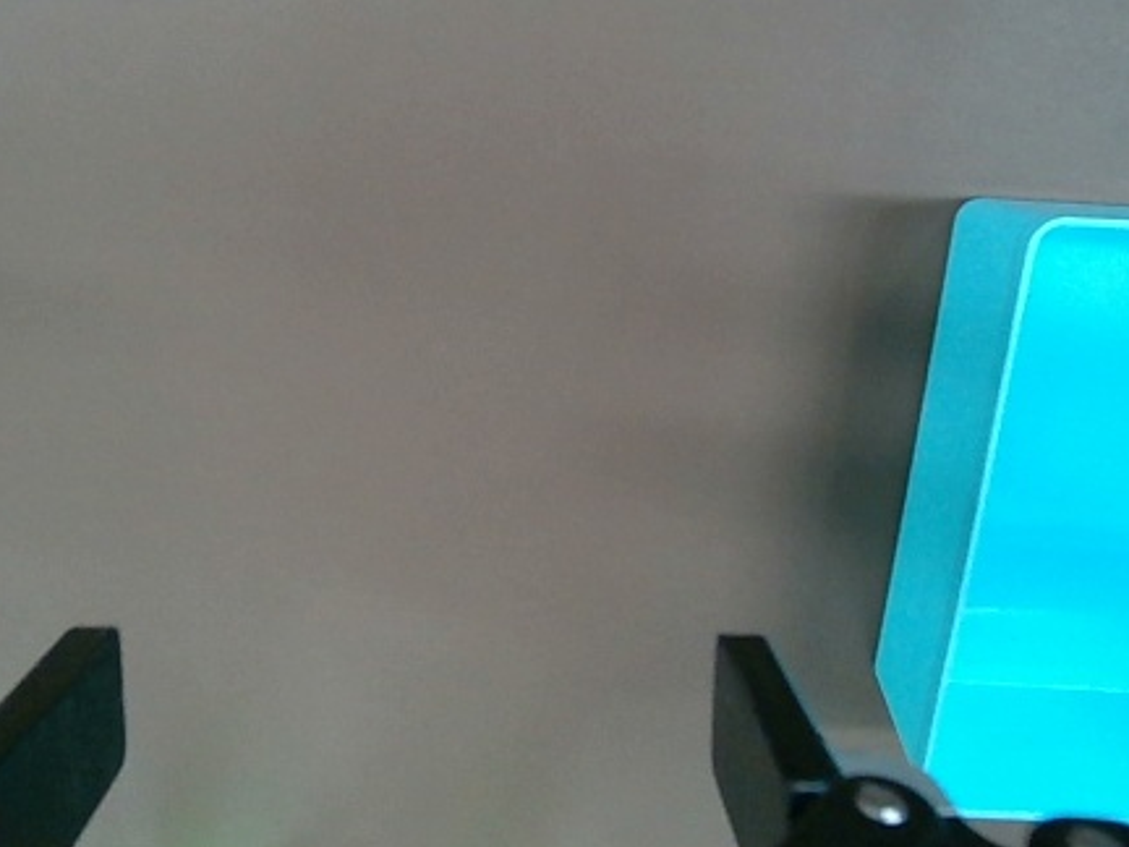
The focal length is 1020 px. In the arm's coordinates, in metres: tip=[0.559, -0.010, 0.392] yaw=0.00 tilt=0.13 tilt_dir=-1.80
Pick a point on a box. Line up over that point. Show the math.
Box: pixel (976, 521)
Spot straight below the gripper: (489, 221)
Error right in the image ≈ 0.236 m
Error up in the image ≈ -0.131 m
Image right, in the arm's axes = (cos(yaw), sin(yaw)) = (cos(0.00), sin(0.00)) = (1.000, 0.000)
Image up, in the arm's axes = (-sin(yaw), cos(yaw)) = (0.000, 1.000)
Move = error right · image right + error up · image up = 0.236 · (1.000, 0.000) + (-0.131) · (0.000, 1.000) = (0.236, -0.131) m
New position = tip + move = (0.559, -0.010) + (0.236, -0.131) = (0.795, -0.141) m
Distance to move = √(0.236² + (-0.131)²) = 0.270 m
Lined up to begin with (within 0.02 m)? 0.270 ≥ 0.02, so no
